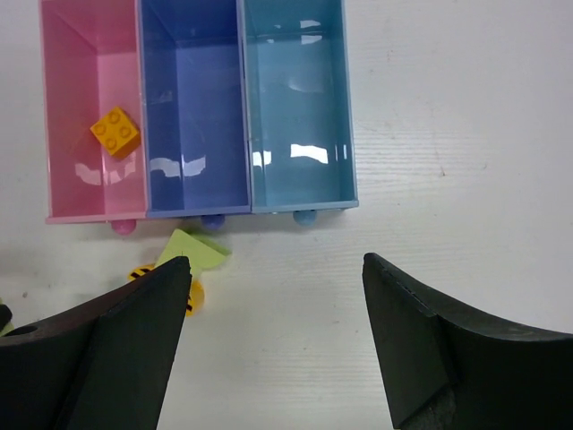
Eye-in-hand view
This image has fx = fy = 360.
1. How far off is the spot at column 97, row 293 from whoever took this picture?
32.4 cm.
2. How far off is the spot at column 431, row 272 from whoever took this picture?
31.3 cm.
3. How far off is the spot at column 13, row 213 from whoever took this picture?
32.8 cm.
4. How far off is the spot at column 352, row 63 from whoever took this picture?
32.0 cm.
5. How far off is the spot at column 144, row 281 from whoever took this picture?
11.1 cm.
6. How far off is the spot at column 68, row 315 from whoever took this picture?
8.6 cm.
